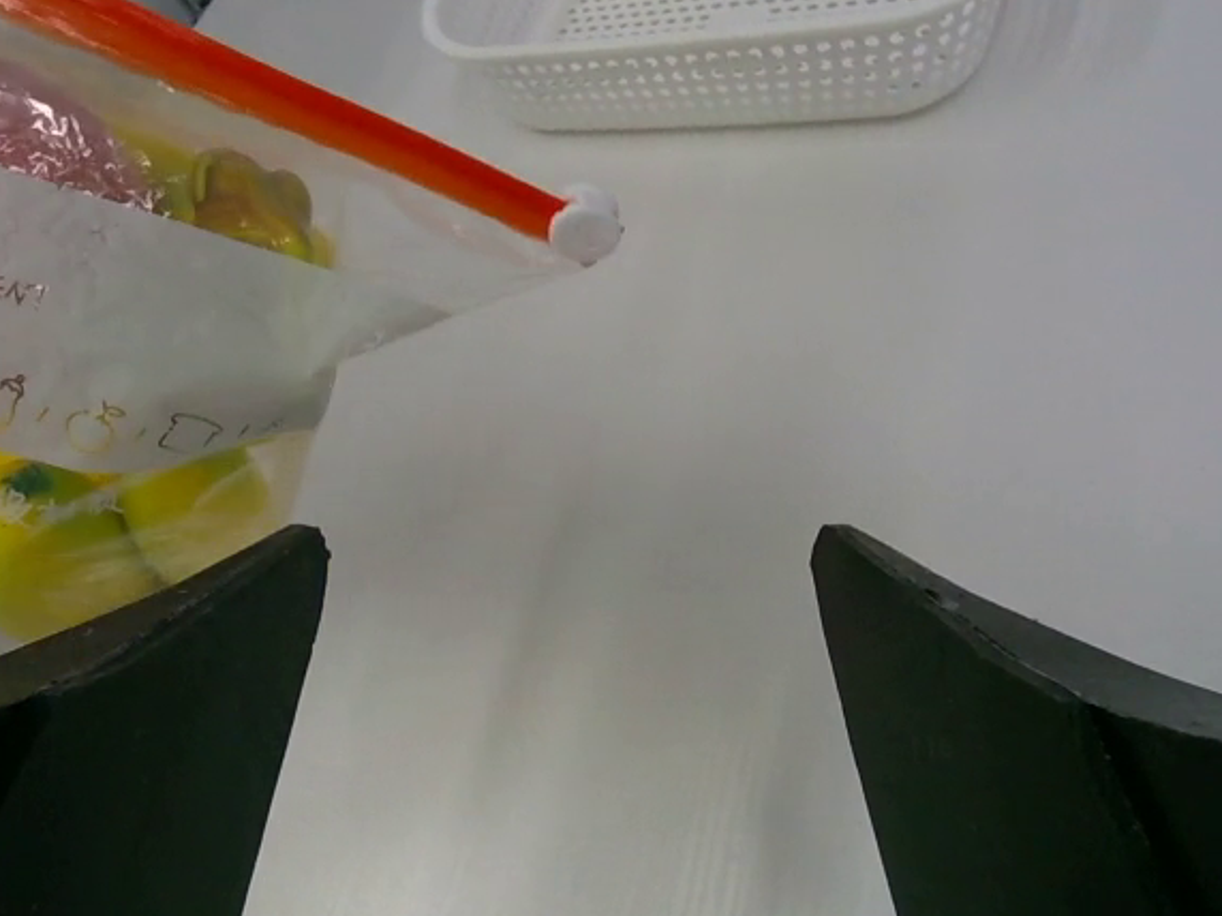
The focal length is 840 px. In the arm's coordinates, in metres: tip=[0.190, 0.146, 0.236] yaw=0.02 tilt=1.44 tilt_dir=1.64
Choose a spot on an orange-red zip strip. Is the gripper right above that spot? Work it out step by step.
Orange-red zip strip: at (210, 67)
Spot straight below the gripper: (760, 767)
Gap right in the picture ≈ -0.050 m
Gap up in the picture ≈ 0.077 m
Picture right, in the arm's axes = (cos(yaw), sin(yaw)) = (cos(0.02), sin(0.02)) = (1.000, 0.020)
Picture up, in the arm's axes = (-sin(yaw), cos(yaw)) = (-0.020, 1.000)
Move = gap right × picture right + gap up × picture up = -0.050 × (1.000, 0.020) + 0.077 × (-0.020, 1.000) = (-0.052, 0.076) m
New position = tip + move = (0.190, 0.146) + (-0.052, 0.076) = (0.138, 0.222) m
Length of the move = √((-0.052)² + 0.076²) = 0.092 m
Lined up (within 0.02 m)? 0.092 ≥ 0.02, so no
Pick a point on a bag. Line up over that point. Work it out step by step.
Bag: at (157, 230)
Spot straight below the gripper: (760, 767)
Gap right in the picture ≈ -0.070 m
Gap up in the picture ≈ 0.056 m
Picture right, in the arm's axes = (cos(yaw), sin(yaw)) = (cos(0.02), sin(0.02)) = (1.000, 0.020)
Picture up, in the arm's axes = (-sin(yaw), cos(yaw)) = (-0.020, 1.000)
Move = gap right × picture right + gap up × picture up = -0.070 × (1.000, 0.020) + 0.056 × (-0.020, 1.000) = (-0.071, 0.055) m
New position = tip + move = (0.190, 0.146) + (-0.071, 0.055) = (0.119, 0.201) m
Length of the move = √((-0.071)² + 0.055²) = 0.090 m
Lined up to begin with (within 0.02 m)? 0.090 ≥ 0.02, so no
